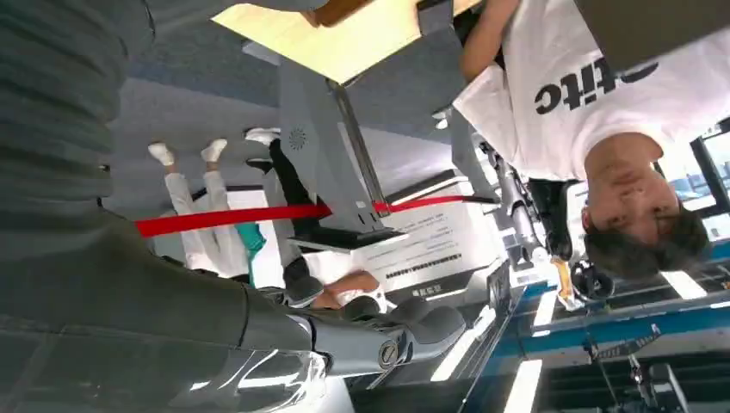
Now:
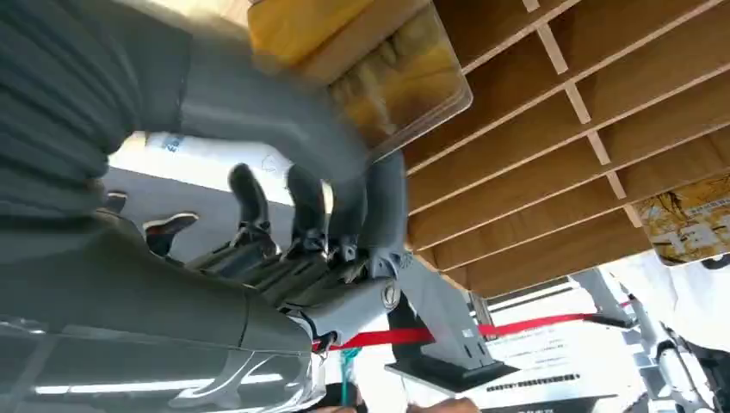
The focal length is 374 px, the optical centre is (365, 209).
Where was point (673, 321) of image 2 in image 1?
[515, 160]
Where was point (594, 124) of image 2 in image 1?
out of view
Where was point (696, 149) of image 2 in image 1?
out of view
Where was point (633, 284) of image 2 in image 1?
[489, 133]
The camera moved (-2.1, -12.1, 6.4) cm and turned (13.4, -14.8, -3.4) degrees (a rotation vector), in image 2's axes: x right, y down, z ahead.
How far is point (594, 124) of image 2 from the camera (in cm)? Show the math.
In image 1: out of view, so can't triangulate
Estimated depth: about 14.2 cm
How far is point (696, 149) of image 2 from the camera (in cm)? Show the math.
In image 1: out of view, so can't triangulate
Estimated depth: about 15.9 cm
